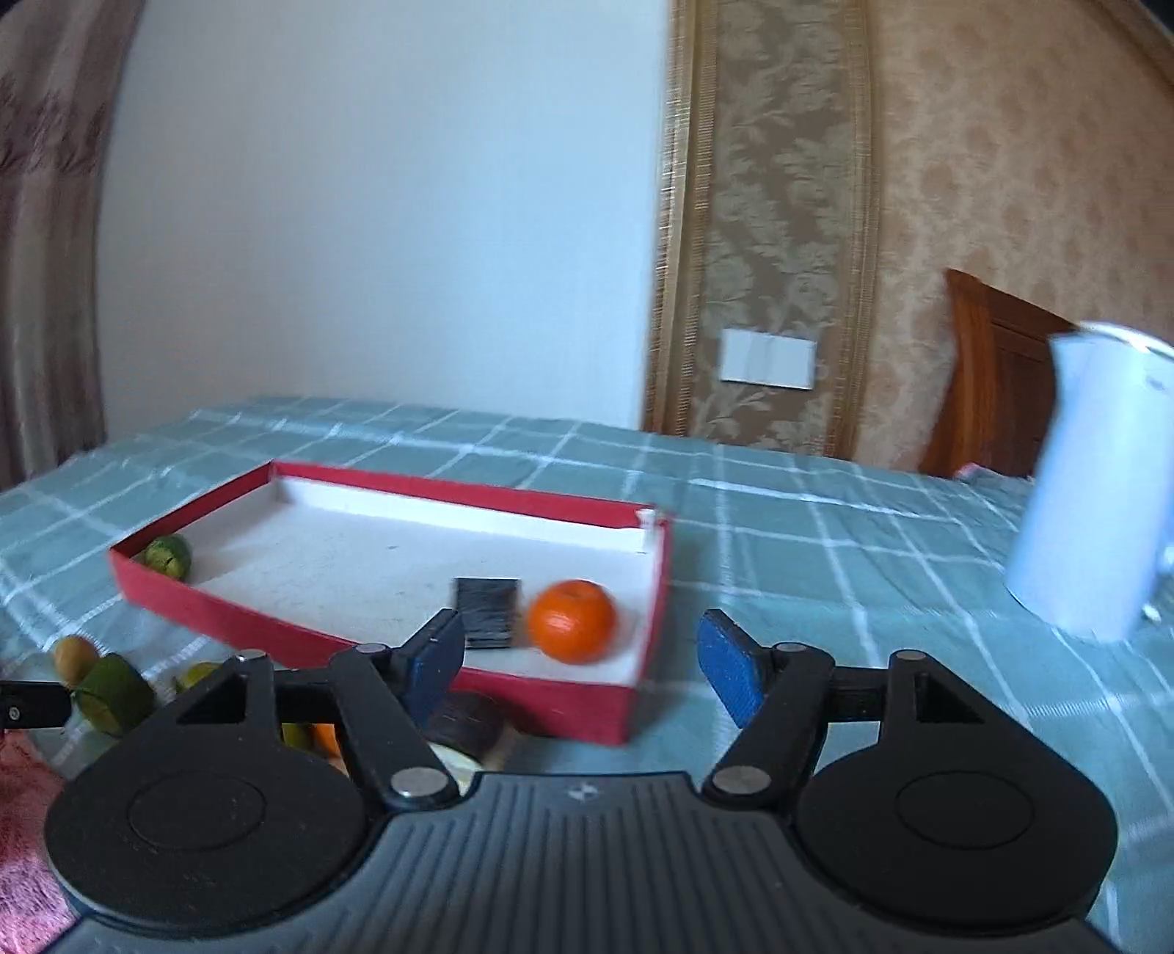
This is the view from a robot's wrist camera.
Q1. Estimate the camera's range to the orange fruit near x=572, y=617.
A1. Around 25.1 cm

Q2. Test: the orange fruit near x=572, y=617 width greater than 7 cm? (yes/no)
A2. No

